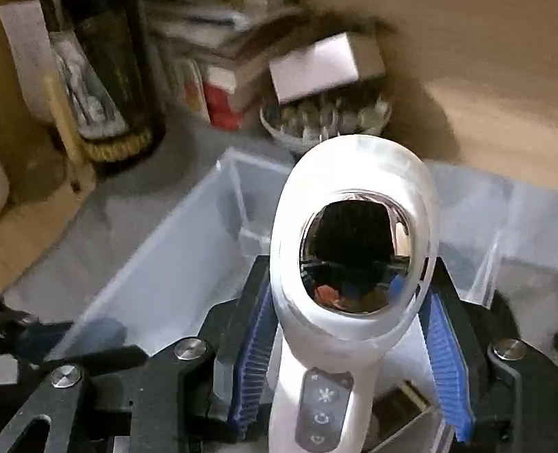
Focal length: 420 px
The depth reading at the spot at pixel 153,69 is 30.7 cm.
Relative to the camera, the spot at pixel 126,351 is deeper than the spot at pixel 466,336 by 9.9 cm.
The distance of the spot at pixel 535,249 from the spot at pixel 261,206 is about 19.0 cm.
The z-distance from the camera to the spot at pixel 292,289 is 10.2 cm.
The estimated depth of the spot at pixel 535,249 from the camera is 25.5 cm.
